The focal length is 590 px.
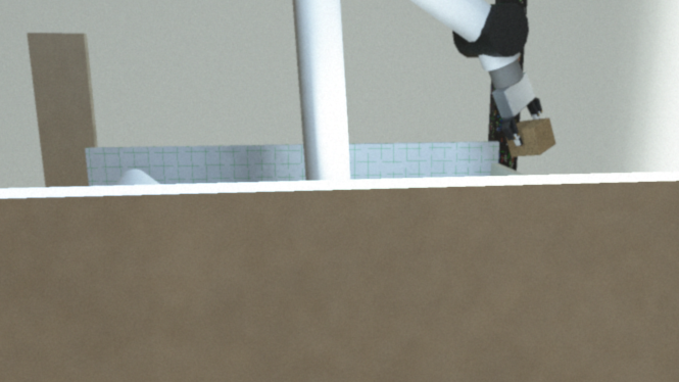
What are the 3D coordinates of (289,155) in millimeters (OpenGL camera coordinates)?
(-128, 90, -1531)

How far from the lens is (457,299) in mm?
279

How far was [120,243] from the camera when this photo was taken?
0.256 meters

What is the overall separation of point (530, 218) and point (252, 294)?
133 mm

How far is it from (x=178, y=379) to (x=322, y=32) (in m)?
0.816

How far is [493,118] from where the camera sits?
2552mm

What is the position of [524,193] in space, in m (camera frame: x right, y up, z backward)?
(0.086, -0.001, -0.272)

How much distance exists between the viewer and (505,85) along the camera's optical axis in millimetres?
1250

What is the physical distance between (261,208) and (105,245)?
0.067 meters

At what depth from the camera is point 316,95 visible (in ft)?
3.380

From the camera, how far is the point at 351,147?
1545mm

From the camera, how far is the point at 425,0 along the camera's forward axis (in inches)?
44.20

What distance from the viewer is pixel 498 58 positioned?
1.221 meters

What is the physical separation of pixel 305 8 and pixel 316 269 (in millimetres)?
807

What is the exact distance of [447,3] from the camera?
1.131m

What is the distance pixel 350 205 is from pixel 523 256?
8.7 cm

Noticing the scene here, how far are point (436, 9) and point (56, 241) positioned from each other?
100.9cm

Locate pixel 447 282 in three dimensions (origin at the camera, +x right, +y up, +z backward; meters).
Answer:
(0.051, -0.043, -0.276)
